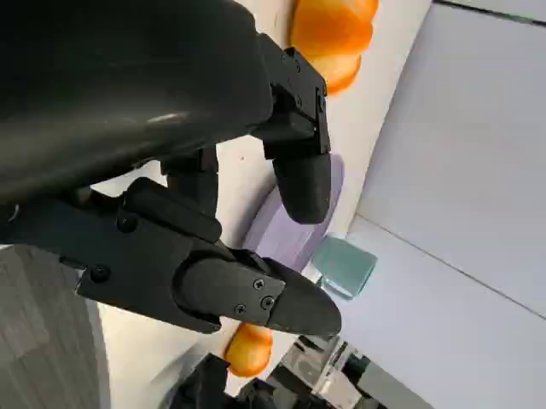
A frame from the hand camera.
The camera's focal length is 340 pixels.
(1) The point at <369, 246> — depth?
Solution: 742 mm
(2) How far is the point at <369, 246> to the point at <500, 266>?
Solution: 248 mm
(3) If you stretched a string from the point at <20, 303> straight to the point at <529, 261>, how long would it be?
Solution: 1299 mm
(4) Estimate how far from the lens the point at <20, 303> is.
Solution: 1012 mm
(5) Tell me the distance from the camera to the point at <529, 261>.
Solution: 540 mm
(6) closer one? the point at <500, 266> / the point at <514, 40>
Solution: the point at <514, 40>
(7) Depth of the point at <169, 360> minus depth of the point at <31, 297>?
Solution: -711 mm
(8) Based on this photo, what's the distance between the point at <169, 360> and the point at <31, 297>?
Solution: 981 mm
